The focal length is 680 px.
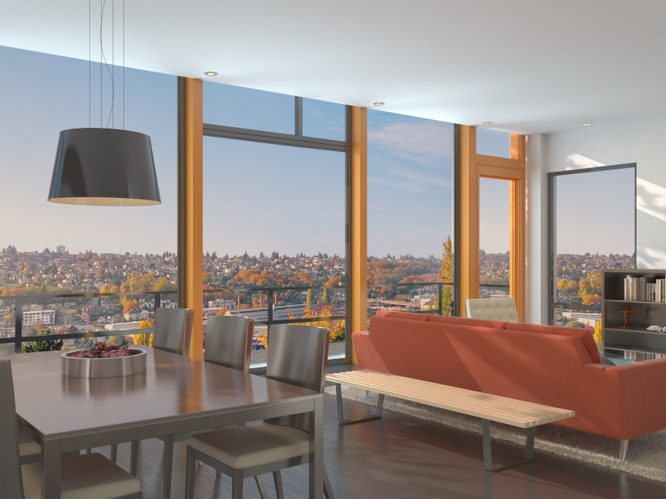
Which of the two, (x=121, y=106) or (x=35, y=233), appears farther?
(x=121, y=106)

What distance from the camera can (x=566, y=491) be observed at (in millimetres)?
3806

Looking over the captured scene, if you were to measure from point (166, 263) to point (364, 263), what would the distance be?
2506 millimetres

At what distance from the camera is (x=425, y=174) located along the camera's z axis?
9.30m

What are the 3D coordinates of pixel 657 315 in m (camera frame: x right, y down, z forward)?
(4.13, 0.84, 8.68)

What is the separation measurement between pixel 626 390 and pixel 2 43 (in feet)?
18.3

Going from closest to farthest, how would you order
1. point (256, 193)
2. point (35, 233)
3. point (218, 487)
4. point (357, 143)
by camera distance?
point (218, 487)
point (35, 233)
point (256, 193)
point (357, 143)

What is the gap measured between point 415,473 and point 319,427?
1.38 m

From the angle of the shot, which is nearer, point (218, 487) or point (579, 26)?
point (218, 487)

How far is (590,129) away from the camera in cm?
963

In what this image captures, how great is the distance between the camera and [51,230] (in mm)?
6346

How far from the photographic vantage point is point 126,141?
3.41m

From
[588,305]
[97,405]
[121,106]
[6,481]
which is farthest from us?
[588,305]

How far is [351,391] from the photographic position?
6.50m

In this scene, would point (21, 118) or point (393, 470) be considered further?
point (21, 118)

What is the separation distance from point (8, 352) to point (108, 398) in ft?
12.4

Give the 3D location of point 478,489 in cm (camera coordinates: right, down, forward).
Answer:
(82, 135, 384)

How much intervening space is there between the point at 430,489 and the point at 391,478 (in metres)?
0.27

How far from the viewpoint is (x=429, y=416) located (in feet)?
18.0

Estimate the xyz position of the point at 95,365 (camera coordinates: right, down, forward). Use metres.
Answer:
(-1.18, 0.58, 3.38)

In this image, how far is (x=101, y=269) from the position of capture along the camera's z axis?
6.62 metres

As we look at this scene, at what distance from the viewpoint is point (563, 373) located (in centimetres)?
444

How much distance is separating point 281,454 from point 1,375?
1.22 metres
